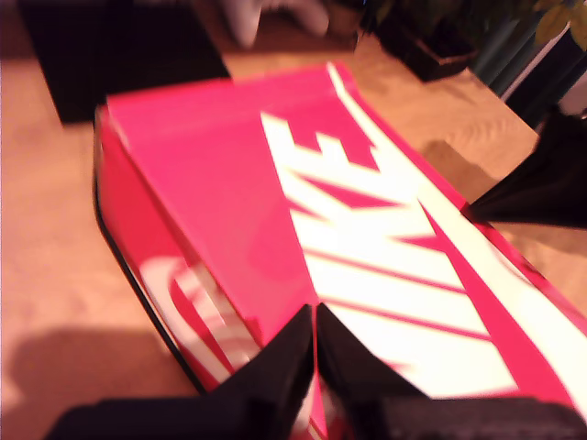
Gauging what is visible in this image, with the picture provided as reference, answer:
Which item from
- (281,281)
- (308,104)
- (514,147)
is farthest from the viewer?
(514,147)

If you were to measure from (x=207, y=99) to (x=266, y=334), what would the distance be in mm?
167

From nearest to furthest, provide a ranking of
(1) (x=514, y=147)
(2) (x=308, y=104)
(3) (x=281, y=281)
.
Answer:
(3) (x=281, y=281)
(2) (x=308, y=104)
(1) (x=514, y=147)

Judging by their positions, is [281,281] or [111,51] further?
[111,51]

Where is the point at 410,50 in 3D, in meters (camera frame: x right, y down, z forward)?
(0.164, -0.275, 0.642)

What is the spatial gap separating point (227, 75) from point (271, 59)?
8.7cm

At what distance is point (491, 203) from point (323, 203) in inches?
4.93

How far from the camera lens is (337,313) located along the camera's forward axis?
23.1cm

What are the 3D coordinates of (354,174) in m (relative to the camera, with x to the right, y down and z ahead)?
(0.037, -0.040, 0.303)

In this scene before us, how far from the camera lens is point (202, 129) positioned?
0.889ft

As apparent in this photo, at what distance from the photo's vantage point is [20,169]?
0.335 metres

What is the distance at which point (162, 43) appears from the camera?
0.468 meters

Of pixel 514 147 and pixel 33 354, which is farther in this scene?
pixel 514 147

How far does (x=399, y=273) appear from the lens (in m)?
0.263

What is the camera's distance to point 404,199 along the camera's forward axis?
307 mm

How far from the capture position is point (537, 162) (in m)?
0.292

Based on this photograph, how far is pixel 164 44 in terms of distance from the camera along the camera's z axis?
469 millimetres

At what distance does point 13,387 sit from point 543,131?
39.3 centimetres

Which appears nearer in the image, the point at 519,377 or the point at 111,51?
the point at 519,377

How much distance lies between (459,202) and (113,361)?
279mm

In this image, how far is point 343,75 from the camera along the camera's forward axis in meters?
0.364

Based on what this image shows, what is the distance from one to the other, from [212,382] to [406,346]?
0.419 ft

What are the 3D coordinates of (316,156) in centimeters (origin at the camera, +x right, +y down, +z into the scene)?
(0.9, -5.2, 30.0)
